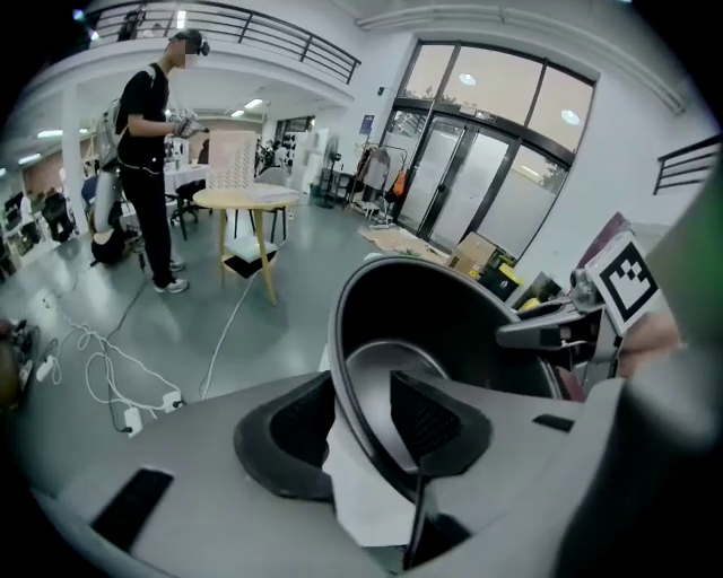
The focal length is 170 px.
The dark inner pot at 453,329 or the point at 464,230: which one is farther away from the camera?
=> point at 464,230
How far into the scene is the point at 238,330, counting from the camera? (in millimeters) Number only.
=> 893
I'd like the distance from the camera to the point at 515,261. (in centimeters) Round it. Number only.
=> 225
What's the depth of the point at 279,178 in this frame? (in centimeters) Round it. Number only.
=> 142
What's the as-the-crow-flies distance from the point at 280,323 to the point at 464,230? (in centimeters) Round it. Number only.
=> 311
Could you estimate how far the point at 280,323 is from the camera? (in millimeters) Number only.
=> 1036
